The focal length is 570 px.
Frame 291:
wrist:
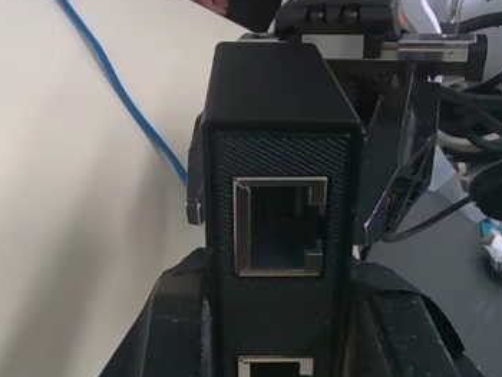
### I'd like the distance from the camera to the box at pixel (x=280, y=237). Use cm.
8.0 cm

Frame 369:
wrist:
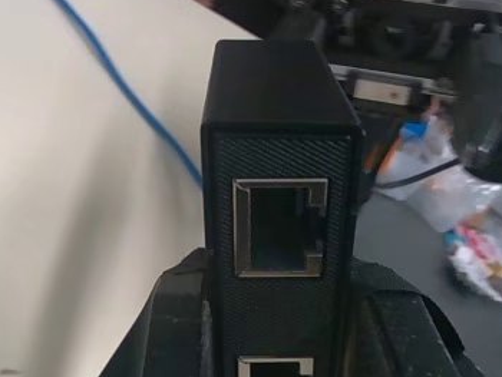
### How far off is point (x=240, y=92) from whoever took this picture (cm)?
8.6 cm

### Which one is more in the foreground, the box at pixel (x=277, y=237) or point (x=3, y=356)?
The box at pixel (x=277, y=237)

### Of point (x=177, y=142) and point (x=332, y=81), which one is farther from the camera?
Point (x=177, y=142)

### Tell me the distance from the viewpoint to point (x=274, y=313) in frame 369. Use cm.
8.1 cm

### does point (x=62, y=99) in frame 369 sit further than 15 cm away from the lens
Yes

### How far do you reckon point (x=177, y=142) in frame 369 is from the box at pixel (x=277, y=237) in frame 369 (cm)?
28.2 cm

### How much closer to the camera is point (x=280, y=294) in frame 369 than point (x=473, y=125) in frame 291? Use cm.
19.6 cm

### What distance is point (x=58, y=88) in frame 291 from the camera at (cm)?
34.6 cm

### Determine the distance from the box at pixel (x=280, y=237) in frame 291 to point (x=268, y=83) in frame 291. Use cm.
2.6 cm

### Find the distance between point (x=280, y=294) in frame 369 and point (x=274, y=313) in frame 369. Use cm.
0.3 cm

